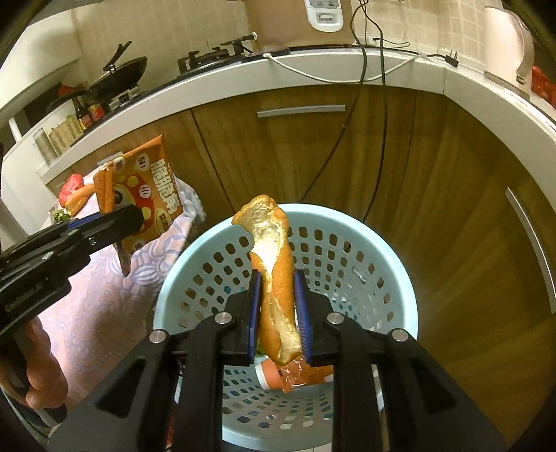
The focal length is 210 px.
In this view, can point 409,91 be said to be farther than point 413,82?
Yes

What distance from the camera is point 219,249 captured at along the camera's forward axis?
27.3 cm

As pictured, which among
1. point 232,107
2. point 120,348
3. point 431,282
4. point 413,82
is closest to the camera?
point 120,348

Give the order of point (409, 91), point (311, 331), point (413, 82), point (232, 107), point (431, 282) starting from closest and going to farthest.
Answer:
1. point (311, 331)
2. point (413, 82)
3. point (409, 91)
4. point (232, 107)
5. point (431, 282)

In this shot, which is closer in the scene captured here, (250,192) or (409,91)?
(409,91)

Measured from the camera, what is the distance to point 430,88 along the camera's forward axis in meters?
0.211

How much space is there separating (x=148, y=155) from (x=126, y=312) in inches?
6.73

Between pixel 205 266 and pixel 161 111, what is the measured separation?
0.991 ft

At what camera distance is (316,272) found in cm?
33.2

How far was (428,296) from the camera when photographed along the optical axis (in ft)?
1.165

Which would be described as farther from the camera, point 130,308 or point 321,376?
point 321,376

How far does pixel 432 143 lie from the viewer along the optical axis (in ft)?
0.971

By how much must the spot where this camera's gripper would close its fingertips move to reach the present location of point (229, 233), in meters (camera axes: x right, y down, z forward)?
(-0.063, -0.027, 0.142)

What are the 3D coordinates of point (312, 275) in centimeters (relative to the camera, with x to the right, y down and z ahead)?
(5.8, 8.1, 34.3)

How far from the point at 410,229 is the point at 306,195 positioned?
282mm

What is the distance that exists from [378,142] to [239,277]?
1.078ft

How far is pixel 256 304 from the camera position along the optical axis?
9.0cm

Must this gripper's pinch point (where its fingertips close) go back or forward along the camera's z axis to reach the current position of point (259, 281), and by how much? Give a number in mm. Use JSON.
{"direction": "back", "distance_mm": 23}

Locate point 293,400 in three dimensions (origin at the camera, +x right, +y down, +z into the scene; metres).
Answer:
(0.024, 0.260, 0.243)

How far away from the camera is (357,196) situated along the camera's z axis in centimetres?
43.6

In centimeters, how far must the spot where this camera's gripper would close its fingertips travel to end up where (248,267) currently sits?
19.9

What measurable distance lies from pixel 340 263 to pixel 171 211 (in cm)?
21.8

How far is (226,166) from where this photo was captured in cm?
42.9

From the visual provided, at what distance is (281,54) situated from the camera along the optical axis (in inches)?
9.65

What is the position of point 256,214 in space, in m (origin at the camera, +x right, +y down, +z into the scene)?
(-0.013, -0.007, 0.138)

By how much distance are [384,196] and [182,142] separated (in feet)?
1.453

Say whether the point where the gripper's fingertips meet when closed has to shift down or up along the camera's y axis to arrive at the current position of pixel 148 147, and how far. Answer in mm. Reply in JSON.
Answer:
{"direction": "up", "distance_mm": 98}
